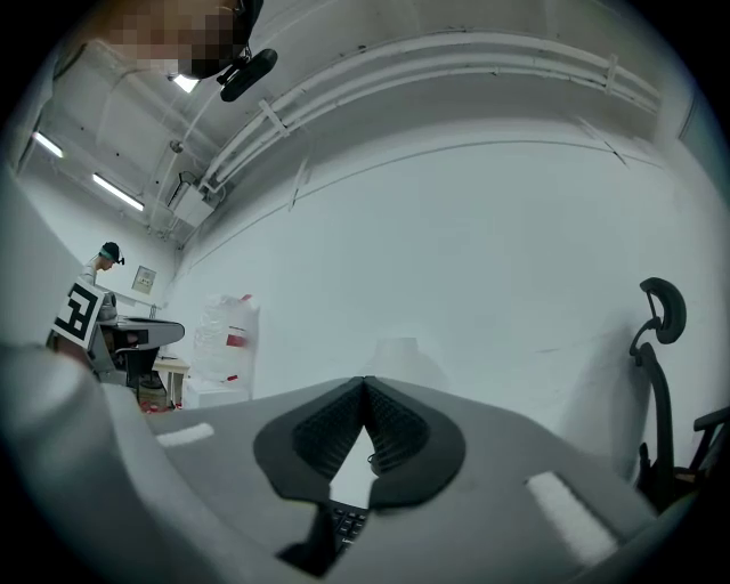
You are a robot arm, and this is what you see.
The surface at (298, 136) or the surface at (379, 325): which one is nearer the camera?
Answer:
Between the surface at (298, 136) and the surface at (379, 325), the one more in the foreground is the surface at (379, 325).
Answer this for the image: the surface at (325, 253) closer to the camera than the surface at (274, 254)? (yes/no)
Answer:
yes
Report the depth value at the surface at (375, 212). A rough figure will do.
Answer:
The surface at (375, 212) sits 82 centimetres from the camera.
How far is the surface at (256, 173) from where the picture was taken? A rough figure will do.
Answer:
From the lens, the surface at (256, 173) is about 194 centimetres away.
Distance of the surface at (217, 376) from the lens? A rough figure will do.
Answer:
In camera coordinates, the surface at (217, 376) has a depth of 66 centimetres.
